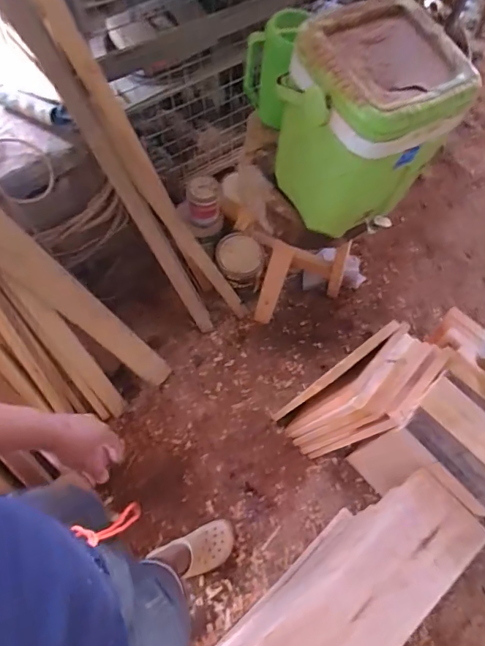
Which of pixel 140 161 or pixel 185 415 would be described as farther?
pixel 185 415

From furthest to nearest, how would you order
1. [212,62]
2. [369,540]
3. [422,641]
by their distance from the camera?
1. [212,62]
2. [422,641]
3. [369,540]

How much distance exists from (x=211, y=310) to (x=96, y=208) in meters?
0.497

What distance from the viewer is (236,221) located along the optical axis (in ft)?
4.736

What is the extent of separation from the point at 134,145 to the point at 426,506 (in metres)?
1.097

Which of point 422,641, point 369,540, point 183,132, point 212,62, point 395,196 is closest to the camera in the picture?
point 369,540

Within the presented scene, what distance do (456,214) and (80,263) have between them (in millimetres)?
1527

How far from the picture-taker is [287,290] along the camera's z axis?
1.591 metres

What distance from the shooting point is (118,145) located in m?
1.158

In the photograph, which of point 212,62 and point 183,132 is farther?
point 183,132

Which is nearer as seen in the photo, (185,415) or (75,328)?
(75,328)

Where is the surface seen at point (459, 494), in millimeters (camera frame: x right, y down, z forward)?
(388, 306, 728)

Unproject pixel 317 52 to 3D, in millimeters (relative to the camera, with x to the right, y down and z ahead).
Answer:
(125, -445, 723)

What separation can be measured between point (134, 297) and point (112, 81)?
0.682 metres

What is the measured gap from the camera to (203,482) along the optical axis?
1.271m

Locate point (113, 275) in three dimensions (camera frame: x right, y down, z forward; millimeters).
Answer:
(-480, -172, 1592)

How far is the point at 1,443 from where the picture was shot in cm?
46.7

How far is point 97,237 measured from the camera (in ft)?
4.257

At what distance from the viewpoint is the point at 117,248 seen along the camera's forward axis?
5.170ft

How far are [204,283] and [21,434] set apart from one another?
1010mm

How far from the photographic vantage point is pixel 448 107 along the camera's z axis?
740mm

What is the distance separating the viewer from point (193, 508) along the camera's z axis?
1.240m

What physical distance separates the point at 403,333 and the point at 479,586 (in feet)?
3.120
